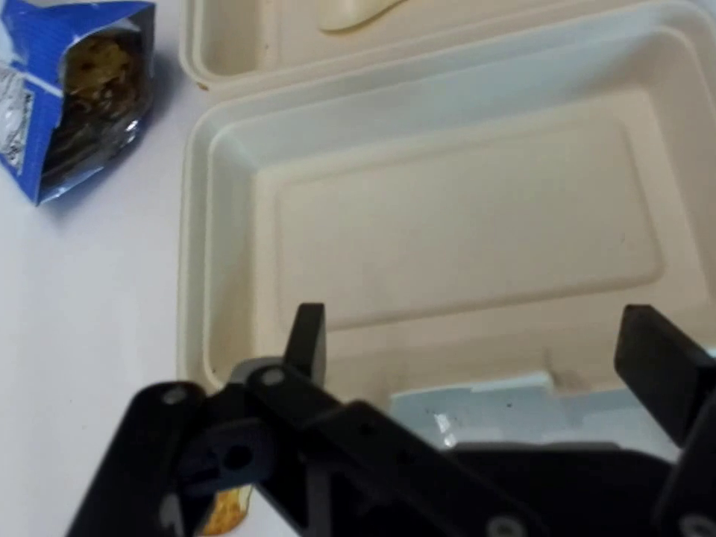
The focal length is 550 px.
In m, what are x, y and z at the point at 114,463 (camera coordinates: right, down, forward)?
(-0.040, 0.032, 0.090)

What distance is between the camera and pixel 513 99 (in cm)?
27.3

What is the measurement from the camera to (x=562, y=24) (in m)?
0.24

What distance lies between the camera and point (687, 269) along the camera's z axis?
220 mm

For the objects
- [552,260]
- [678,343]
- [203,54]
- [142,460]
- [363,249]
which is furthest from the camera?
[203,54]

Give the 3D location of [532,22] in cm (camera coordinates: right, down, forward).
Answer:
(7.9, -11.1, 24.5)

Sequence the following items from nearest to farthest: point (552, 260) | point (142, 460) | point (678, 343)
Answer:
point (142, 460) < point (678, 343) < point (552, 260)

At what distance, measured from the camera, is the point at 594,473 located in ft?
0.29

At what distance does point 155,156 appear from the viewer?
13.00 inches

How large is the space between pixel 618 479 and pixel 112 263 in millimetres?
287

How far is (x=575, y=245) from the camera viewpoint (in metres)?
0.24

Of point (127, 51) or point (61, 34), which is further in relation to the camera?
point (127, 51)

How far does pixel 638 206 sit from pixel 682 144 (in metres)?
0.03

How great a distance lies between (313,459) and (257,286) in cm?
18.8

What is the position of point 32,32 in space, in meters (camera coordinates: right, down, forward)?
(-0.174, -0.127, 0.297)

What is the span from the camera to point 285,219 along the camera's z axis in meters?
0.29

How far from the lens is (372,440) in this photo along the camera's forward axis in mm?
89

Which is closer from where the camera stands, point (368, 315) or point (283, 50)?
point (368, 315)

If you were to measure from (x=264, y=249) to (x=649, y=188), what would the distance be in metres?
0.18

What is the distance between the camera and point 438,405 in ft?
0.73

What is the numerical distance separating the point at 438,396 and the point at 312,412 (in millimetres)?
129

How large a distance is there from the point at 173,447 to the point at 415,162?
0.688 ft

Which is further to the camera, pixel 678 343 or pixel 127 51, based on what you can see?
pixel 127 51
